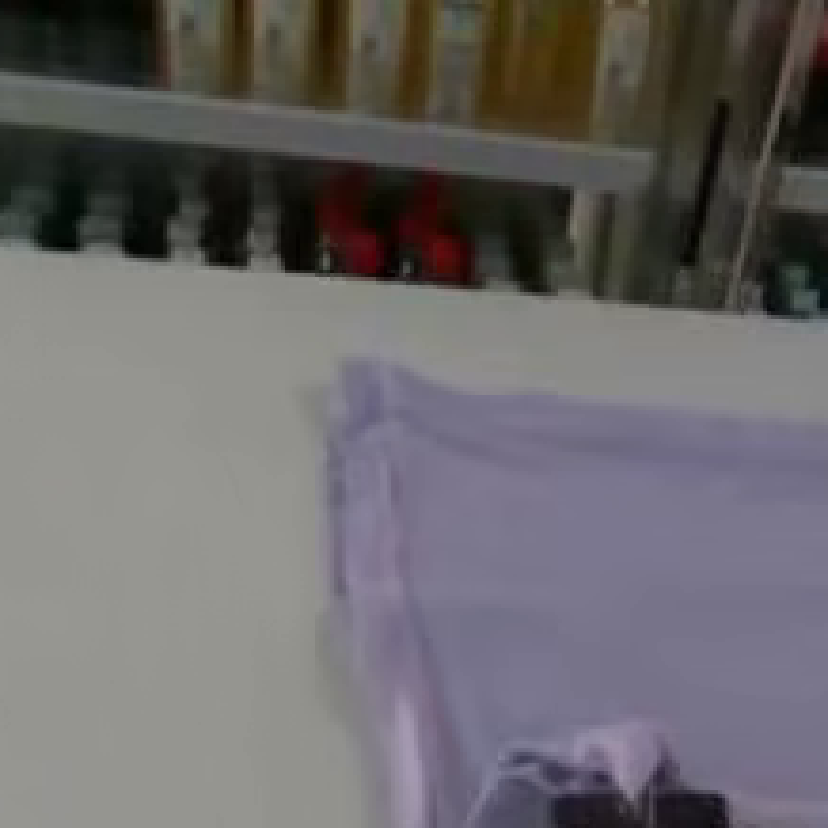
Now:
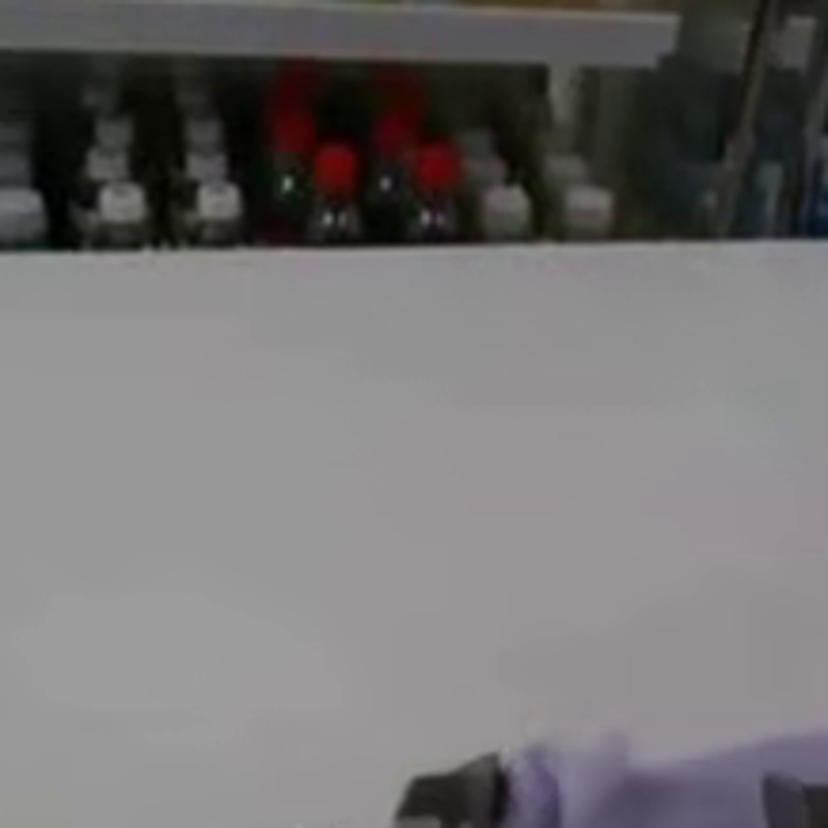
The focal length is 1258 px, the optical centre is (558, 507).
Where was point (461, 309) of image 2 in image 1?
[339, 313]
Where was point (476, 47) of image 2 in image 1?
[482, 164]
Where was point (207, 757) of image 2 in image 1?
[87, 501]
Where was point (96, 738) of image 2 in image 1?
[30, 485]
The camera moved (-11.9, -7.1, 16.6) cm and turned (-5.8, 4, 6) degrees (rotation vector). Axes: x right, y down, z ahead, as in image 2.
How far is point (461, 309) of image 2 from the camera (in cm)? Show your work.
Same point in image 1: (339, 313)
Lens distortion: small
With the camera's turn undone = (339, 313) rotated by (5.8, -4, -6) degrees = (215, 206)
Disparity in x = 215 - 461 = -246 px
Pixels from centre = 215 - 558 = -343 px
Depth = (focal length * move right - pixels from centre * move ahead) / disparity = (1258 * (-11.9) - (-343) * 16.6) / (-246) = (-14970.2 - (-5693.8)) / (-246) = -9276.4 / (-246) = 37.7 cm
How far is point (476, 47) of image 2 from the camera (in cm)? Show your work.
Same point in image 1: (482, 164)
Lens distortion: small
With the camera's turn undone = (482, 164) rotated by (5.8, -4, -6) degrees = (345, 35)
Disparity in x = 345 - 476 = -131 px
Pixels from centre = 345 - 558 = -213 px
Depth = (focal length * move right - pixels from centre * move ahead) / disparity = (1258 * (-11.9) - (-213) * 16.6) / (-131) = (-14970.2 - (-3535.8)) / (-131) = -11434.4 / (-131) = 87.3 cm
